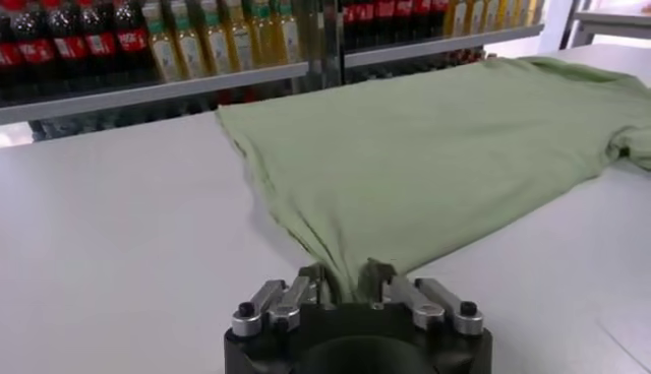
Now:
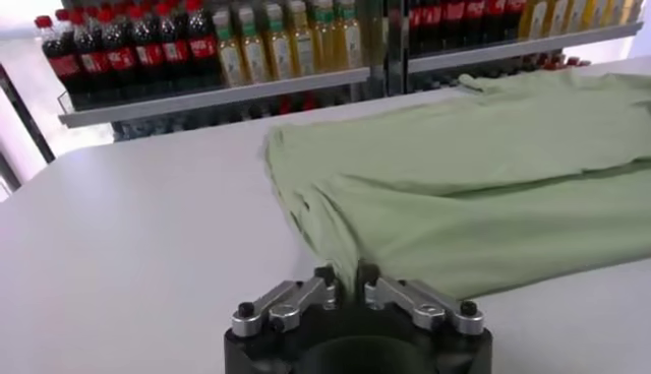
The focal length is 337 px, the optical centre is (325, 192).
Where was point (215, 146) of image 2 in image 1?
[151, 143]
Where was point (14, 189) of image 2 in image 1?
out of view
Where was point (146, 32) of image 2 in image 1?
[66, 22]
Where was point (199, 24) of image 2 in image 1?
[127, 16]
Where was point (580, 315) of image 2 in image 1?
[478, 269]
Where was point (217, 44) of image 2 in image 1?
[148, 37]
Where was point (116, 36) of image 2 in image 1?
[28, 26]
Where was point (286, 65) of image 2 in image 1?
[224, 60]
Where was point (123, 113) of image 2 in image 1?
[42, 111]
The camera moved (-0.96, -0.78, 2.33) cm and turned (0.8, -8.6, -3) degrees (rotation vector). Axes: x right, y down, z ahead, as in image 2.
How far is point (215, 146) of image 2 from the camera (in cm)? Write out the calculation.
Same point in image 1: (151, 143)
Lens distortion: small
Without the rotation = (151, 143) rotated by (-0.8, 8.6, 3) degrees = (214, 143)
Disparity in y = 143 - 146 = -3 px, too small to triangulate
Depth ~ 44.5 cm
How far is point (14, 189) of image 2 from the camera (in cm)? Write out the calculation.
Same point in image 1: out of view, so can't triangulate
Depth ~ 161.2 cm
